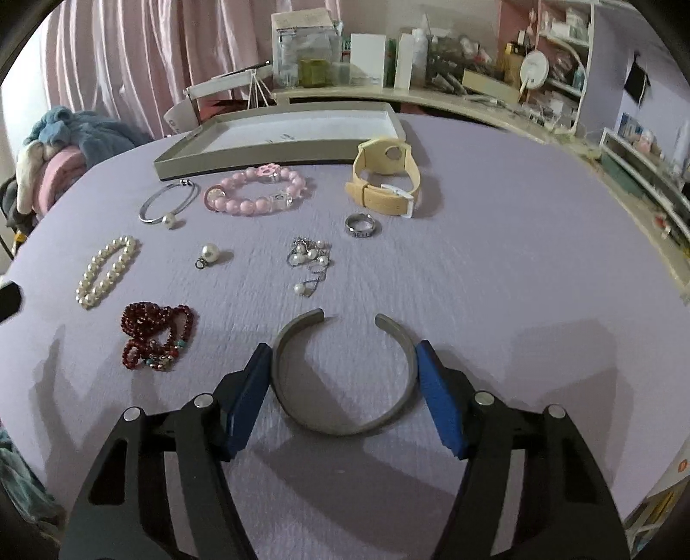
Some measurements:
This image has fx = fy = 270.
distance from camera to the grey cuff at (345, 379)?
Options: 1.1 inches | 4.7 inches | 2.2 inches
4.7 inches
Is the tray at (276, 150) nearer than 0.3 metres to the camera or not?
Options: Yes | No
Yes
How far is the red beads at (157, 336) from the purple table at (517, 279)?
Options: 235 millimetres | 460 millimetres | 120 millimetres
235 millimetres
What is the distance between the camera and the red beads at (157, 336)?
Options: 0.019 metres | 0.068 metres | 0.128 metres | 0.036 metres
0.128 metres
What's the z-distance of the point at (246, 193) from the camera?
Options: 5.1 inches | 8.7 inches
8.7 inches
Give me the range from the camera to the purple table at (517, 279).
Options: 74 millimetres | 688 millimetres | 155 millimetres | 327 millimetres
155 millimetres
